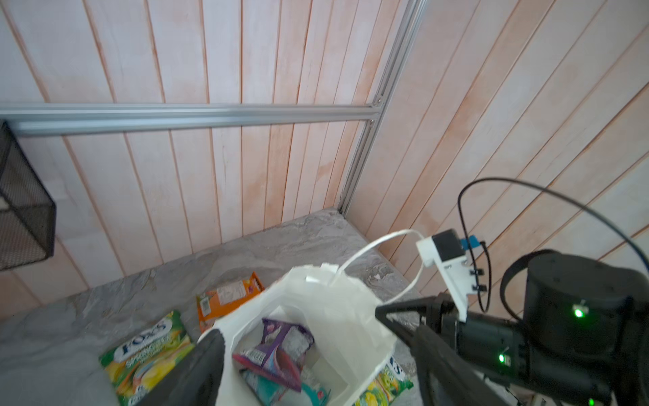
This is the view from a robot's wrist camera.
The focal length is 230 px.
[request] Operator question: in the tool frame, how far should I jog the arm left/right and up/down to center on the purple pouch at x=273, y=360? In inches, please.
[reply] 3.1 left, 12.2 down
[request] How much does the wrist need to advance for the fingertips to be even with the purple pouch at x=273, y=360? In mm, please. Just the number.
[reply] 178
